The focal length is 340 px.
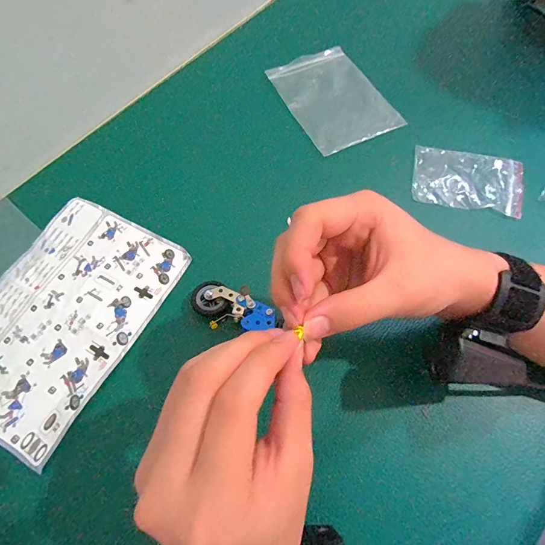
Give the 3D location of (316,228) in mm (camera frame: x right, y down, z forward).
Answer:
(24, -24, 183)

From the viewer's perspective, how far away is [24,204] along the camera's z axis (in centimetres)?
39.1

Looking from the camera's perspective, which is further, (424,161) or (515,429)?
(424,161)

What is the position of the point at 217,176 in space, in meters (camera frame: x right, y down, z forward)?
(-0.065, -0.115, 0.405)

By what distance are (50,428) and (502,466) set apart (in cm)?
38.5

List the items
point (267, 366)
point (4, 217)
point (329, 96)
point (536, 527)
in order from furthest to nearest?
1. point (329, 96)
2. point (4, 217)
3. point (536, 527)
4. point (267, 366)

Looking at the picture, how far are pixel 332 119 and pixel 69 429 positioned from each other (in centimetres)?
43.2

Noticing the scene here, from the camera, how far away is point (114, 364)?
1.021 feet

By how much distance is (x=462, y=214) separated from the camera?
1.219 ft

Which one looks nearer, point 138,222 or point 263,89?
point 138,222

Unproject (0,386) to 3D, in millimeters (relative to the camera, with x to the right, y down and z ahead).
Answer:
(-246, 104, 308)

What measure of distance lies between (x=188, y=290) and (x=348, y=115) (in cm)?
29.6

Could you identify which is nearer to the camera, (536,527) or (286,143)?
(536,527)

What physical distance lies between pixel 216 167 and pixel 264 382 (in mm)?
315

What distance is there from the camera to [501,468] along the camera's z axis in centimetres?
28.4

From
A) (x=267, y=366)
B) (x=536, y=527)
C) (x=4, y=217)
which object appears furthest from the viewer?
(x=4, y=217)

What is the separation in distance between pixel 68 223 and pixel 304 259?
0.320 m

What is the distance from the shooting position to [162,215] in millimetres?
380

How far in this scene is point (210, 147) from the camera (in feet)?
1.393

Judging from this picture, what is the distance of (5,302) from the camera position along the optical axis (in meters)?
0.342

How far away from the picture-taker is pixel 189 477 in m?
0.137

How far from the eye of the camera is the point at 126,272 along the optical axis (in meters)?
0.353

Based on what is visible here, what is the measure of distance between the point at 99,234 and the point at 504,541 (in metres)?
0.469
